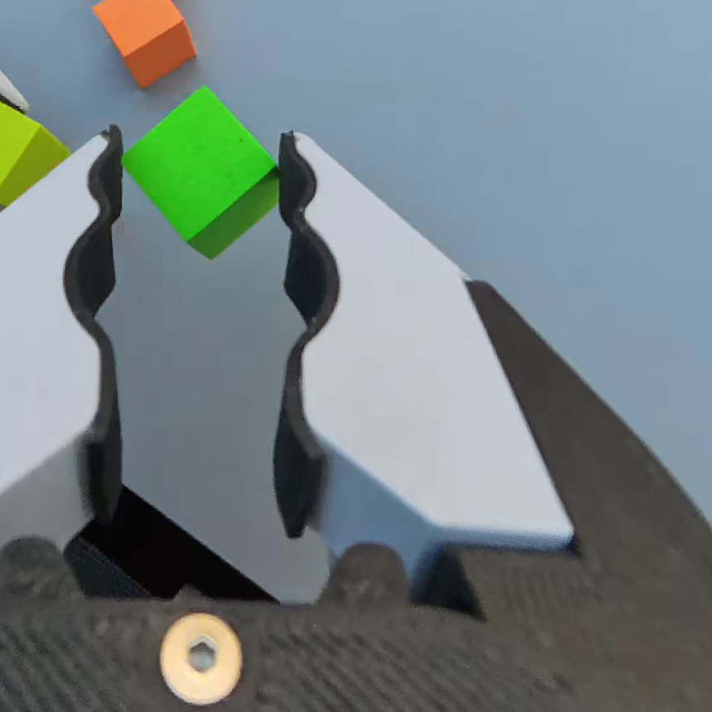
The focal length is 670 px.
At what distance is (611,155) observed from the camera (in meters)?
0.238

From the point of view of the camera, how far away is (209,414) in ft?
0.729

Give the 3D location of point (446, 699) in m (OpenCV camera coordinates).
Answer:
(0.005, 0.023, 0.058)

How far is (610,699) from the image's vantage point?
64 mm

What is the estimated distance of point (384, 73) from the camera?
0.773 feet

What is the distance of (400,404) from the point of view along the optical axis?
0.081 metres

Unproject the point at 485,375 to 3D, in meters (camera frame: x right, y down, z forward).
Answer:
(0.014, 0.001, 0.086)

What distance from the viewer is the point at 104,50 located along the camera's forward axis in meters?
0.229

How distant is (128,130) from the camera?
0.746 ft

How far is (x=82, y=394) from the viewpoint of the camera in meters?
0.073

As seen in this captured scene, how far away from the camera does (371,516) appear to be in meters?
0.076
